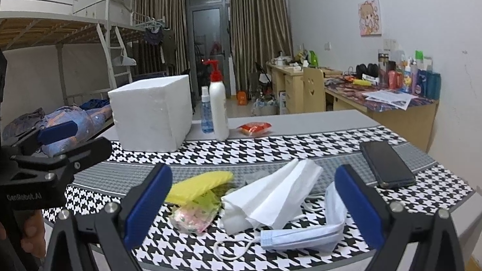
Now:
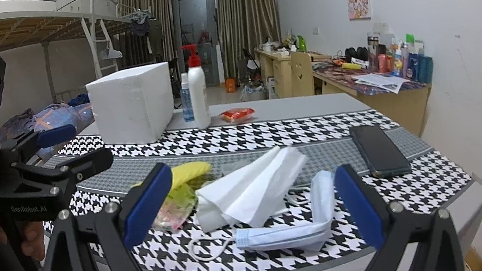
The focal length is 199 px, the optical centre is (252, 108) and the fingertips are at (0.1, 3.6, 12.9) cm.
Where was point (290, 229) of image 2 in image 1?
[308, 230]
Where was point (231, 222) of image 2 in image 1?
[255, 224]
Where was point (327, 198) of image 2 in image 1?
[341, 205]
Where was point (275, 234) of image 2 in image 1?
[296, 234]
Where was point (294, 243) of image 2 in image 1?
[312, 242]
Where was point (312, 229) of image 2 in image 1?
[328, 229]
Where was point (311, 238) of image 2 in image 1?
[327, 238]
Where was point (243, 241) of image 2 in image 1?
[267, 241]
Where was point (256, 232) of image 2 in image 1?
[279, 232]
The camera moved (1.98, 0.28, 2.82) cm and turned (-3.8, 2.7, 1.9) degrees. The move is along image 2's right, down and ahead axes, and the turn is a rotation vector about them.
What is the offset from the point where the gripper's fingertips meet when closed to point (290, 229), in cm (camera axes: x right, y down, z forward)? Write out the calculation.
Same point in image 1: (308, 230)
Lens distortion: too large to triangulate
Estimated depth ≈ 15.3 cm
Right of the camera ≈ 3.4 cm
Down from the camera ≈ 10.9 cm
From the fingertips = (right, down, depth) − fingertips = (3.4, 10.9, 15.3) − (0.1, 3.6, 12.9) = (3.3, 7.3, 2.4) cm
Between the fingers? no
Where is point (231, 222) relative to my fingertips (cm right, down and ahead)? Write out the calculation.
Same point in image 1: (255, 224)
Lens distortion: too large to triangulate
Estimated depth ≈ 18.4 cm
Right of the camera ≈ -2.2 cm
Down from the camera ≈ 12.0 cm
From the fingertips = (right, down, depth) − fingertips = (-2.2, 12.0, 18.4) − (0.1, 3.6, 12.9) = (-2.3, 8.4, 5.5) cm
Between the fingers? no
